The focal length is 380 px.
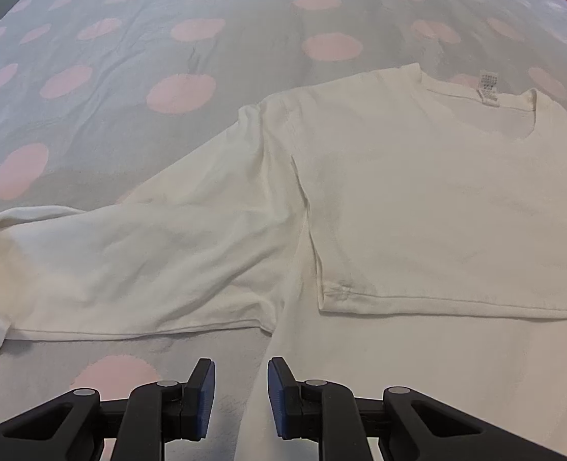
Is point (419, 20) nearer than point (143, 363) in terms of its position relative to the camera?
No

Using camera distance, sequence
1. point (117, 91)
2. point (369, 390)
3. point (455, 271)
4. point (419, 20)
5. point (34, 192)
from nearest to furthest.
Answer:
1. point (369, 390)
2. point (455, 271)
3. point (34, 192)
4. point (117, 91)
5. point (419, 20)

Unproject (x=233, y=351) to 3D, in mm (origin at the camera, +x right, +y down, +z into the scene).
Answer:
(-31, 76, 229)

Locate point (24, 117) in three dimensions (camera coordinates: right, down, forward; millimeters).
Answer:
(-309, -150, 373)

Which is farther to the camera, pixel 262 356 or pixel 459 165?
pixel 459 165

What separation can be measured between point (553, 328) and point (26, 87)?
64.9 centimetres

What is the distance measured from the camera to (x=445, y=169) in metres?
0.310

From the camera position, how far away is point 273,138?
325 millimetres

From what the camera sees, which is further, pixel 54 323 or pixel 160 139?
pixel 160 139

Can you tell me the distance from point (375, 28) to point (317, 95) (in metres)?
0.190

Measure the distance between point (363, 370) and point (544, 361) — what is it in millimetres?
145

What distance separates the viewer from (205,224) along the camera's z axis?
0.248 metres

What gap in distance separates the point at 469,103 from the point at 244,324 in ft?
1.093

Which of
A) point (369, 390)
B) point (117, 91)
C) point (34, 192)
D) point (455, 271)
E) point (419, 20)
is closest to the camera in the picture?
point (369, 390)

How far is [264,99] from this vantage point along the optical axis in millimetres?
354

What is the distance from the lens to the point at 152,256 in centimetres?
24.1

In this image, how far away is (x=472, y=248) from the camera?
0.880ft

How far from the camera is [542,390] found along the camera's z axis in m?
0.209

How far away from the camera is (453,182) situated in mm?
302

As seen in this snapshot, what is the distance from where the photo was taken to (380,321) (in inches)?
9.36

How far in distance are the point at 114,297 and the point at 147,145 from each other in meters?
0.149

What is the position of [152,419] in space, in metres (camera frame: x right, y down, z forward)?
(-0.030, 0.043, 0.076)

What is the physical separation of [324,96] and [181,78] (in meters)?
0.155
